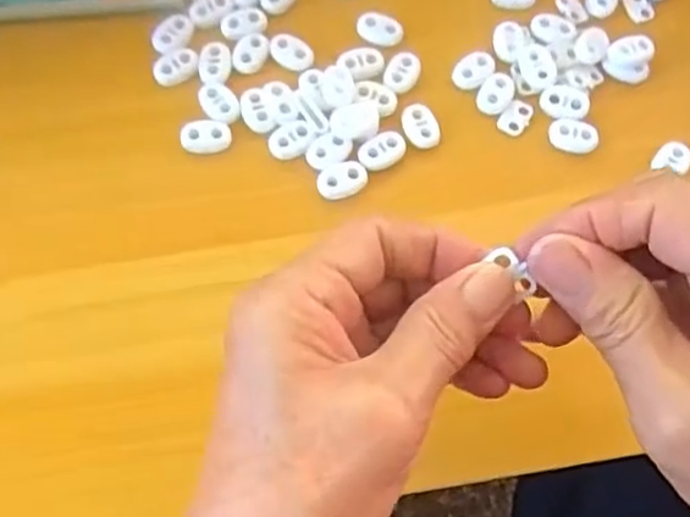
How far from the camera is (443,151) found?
1.152ft

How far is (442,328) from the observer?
0.22 m

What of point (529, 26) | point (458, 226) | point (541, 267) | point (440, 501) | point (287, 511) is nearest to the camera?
point (287, 511)

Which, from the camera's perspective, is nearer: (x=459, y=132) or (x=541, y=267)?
(x=541, y=267)

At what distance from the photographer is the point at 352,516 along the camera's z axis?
192mm

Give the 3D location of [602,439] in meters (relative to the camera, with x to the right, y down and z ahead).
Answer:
(0.080, 0.056, 0.236)

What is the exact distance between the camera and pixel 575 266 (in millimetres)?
222

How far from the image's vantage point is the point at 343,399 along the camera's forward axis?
0.651 feet

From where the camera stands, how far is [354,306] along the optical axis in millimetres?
226

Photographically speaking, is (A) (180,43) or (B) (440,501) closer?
(A) (180,43)

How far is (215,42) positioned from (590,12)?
0.615 ft

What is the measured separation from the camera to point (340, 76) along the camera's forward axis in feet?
1.16

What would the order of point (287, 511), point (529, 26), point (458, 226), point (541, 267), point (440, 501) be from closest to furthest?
1. point (287, 511)
2. point (541, 267)
3. point (458, 226)
4. point (529, 26)
5. point (440, 501)

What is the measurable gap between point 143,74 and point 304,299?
0.624ft

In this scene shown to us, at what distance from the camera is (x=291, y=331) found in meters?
0.21

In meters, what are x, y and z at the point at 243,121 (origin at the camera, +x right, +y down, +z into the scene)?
(-0.047, -0.063, 0.347)

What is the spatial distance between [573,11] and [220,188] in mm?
199

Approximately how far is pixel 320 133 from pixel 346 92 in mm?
24

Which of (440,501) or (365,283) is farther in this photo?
(440,501)

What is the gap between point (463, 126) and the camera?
35.5 centimetres

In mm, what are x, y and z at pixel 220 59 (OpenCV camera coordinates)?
(-59, -94, 357)

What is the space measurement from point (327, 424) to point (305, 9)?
0.24m

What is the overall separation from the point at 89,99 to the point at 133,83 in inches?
0.84
